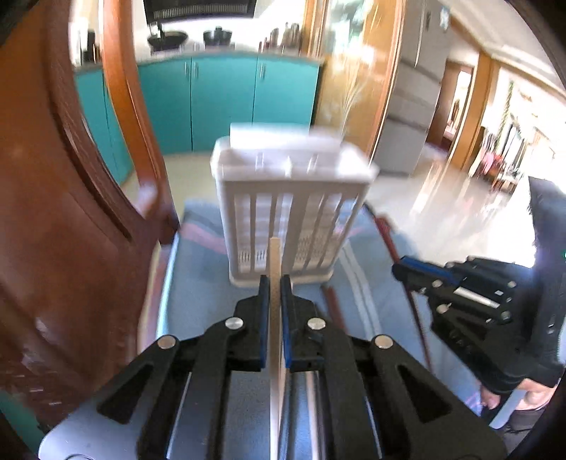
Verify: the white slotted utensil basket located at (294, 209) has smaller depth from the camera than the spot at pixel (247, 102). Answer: Yes
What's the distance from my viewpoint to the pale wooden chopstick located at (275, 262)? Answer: About 140 mm
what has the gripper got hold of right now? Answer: it looks like it's holding a pale wooden stick upright between its jaws.
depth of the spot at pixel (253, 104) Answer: About 1282 mm
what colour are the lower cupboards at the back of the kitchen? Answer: they're teal.
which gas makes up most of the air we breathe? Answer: nitrogen
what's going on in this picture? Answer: a black gripper is over a table with a white slotted basket and some thin sticks on it, with a kitchen in the background.
